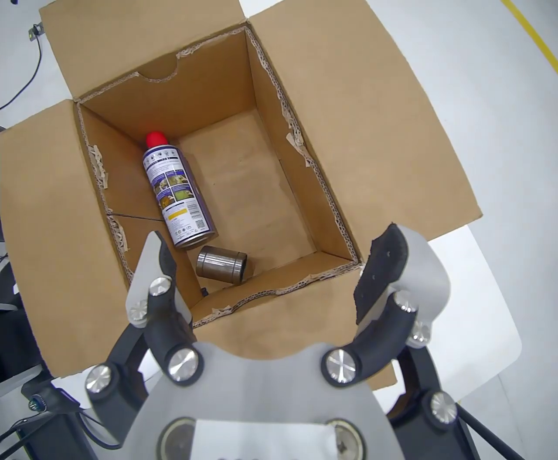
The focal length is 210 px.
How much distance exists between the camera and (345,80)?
205mm

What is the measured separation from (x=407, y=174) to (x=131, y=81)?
0.323 metres

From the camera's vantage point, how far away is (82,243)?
8.29 inches

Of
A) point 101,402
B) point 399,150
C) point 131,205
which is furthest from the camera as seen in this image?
point 131,205

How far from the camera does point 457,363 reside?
338 millimetres

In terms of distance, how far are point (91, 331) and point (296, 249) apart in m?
0.285

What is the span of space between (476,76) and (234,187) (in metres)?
0.941

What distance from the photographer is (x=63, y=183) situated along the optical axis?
215 mm

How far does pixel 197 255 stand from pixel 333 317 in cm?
25.3

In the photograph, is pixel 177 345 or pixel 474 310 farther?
pixel 474 310

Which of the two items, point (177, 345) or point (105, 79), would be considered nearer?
point (177, 345)

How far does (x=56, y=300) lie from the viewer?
20.4 centimetres

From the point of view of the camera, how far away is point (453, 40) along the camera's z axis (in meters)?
0.648

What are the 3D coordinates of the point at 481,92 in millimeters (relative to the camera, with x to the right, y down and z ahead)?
(722, -455, 629)

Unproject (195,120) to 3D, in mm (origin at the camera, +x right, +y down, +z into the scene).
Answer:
(-131, -175, 346)

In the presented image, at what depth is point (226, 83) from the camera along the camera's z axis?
0.290m

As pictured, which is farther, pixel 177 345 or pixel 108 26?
pixel 108 26

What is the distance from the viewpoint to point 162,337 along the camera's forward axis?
6.6 cm

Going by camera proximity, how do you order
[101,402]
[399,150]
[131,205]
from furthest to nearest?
[131,205] → [399,150] → [101,402]

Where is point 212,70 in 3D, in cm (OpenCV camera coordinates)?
(-7.8, -19.9, 25.9)

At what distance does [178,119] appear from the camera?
324 millimetres

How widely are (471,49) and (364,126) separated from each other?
941 mm

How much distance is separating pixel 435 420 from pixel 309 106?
23.8cm
